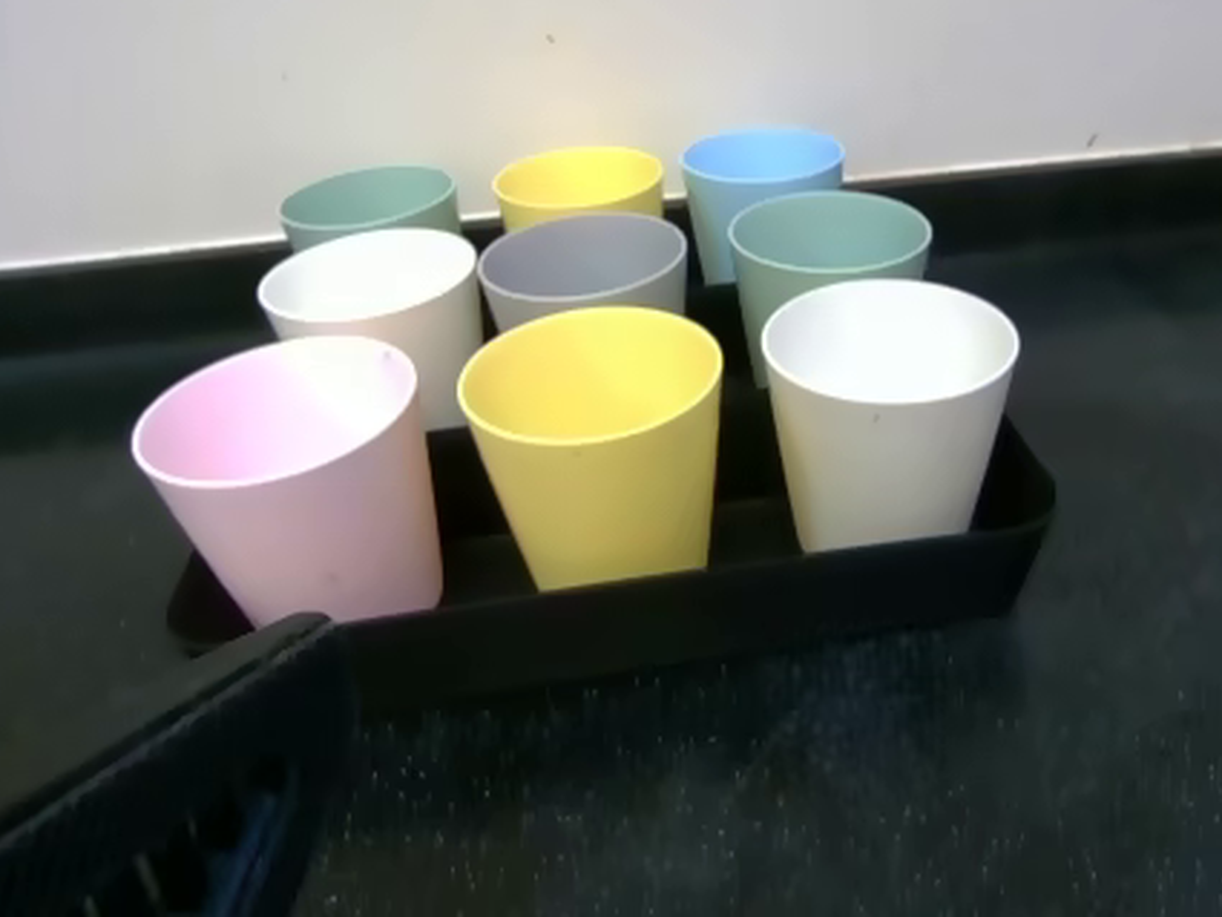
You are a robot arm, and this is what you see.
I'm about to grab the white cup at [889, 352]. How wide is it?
approximately 6.3 centimeters
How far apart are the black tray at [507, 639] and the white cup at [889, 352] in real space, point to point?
approximately 14.6 centimeters
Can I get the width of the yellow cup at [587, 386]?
approximately 6.3 centimeters
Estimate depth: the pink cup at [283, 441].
approximately 28.5 centimeters
